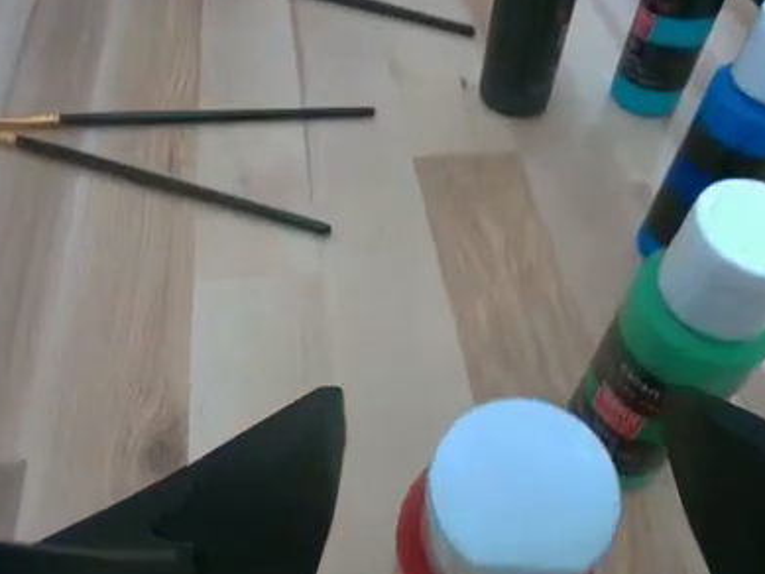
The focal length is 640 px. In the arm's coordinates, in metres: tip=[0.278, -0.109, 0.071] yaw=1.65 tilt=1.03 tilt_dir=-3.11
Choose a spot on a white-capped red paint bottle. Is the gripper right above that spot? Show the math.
White-capped red paint bottle: at (504, 521)
Where the gripper would land: (471, 566)
Offset right in the image: about -0.005 m, ignoring height (the point only appears right of the landing spot because of the viewpoint)
Offset up in the image: about -0.024 m, ignoring height (the point only appears above the landing spot because of the viewpoint)
Image right, in the arm's axes = (cos(yaw), sin(yaw)) = (cos(1.65), sin(1.65)) = (-0.079, 0.997)
Image up, in the arm's axes = (-sin(yaw), cos(yaw)) = (-0.997, -0.079)
Move = offset right * image right + offset up * image up = -0.005 * (-0.079, 0.997) + (-0.024) * (-0.997, -0.079) = (0.024, -0.003) m
Target = tip + move = (0.278, -0.109) + (0.024, -0.003) = (0.302, -0.112) m
Length of the move = sqrt(0.024^2 + (-0.003)^2) = 0.024 m
Lined up (within 0.02 m)? 0.024 >= 0.02, so no
